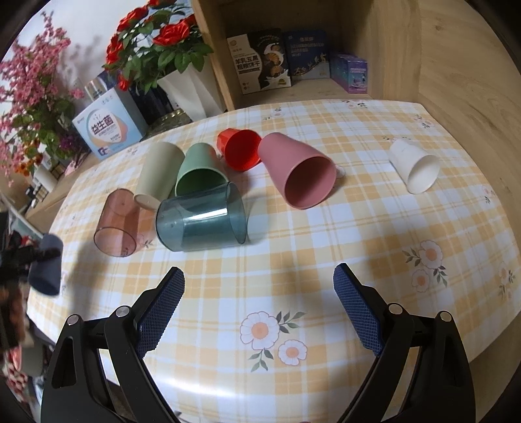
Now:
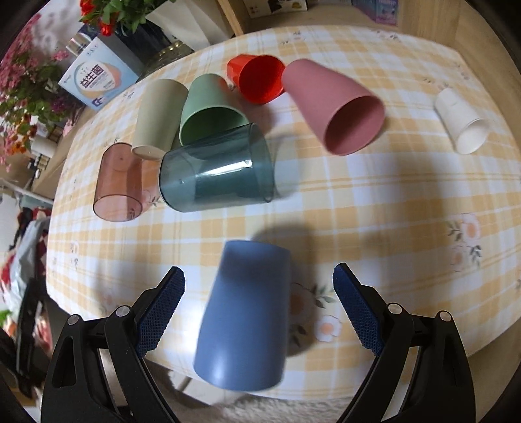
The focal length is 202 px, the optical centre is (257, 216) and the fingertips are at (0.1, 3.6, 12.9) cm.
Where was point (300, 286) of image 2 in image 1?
[266, 314]
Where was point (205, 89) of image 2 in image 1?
[198, 155]
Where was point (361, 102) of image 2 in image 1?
[315, 163]
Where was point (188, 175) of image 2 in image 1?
[178, 219]
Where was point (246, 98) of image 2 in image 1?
[230, 166]
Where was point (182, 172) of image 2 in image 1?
[174, 217]
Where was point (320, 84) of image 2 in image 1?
[283, 152]
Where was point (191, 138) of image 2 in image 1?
[184, 191]
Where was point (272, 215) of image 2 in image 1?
[243, 258]
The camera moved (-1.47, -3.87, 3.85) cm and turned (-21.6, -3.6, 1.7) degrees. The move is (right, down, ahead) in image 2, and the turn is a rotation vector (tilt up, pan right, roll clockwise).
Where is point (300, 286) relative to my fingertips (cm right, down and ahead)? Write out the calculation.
Match in image 1: (266, 314)
Lens distortion: too large to triangulate
Depth ~ 16.8 cm
Right of the camera ~ 3.8 cm
Down from the camera ~ 6.2 cm
Offset = (right, down, depth) - fingertips = (3.8, 6.2, 16.8) - (0.1, 3.6, 12.9) = (3.7, 2.6, 3.9) cm
Between the fingers? no
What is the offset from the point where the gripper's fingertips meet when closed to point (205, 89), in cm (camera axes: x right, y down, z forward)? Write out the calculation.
Match in image 1: (198, 155)
Lens distortion: too large to triangulate
Depth ~ 18.0 cm
Right of the camera ~ -5.5 cm
Down from the camera ~ -13.6 cm
Offset = (right, down, depth) - fingertips = (-5.5, -13.6, 18.0) - (0.1, 3.6, 12.9) = (-5.6, -17.2, 5.1) cm
Between the fingers? no
